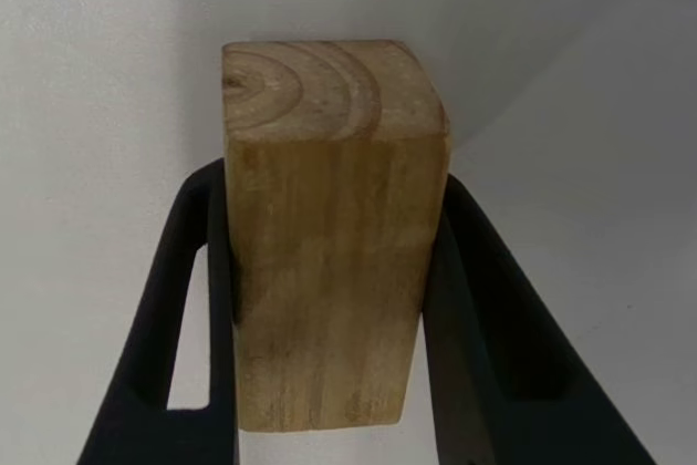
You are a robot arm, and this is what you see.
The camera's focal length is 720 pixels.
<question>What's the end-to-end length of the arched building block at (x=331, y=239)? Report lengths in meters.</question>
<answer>0.063 meters.</answer>
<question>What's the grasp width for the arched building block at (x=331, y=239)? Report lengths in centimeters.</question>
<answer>2.8 centimeters.</answer>
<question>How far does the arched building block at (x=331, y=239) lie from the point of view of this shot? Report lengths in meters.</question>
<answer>0.096 meters.</answer>
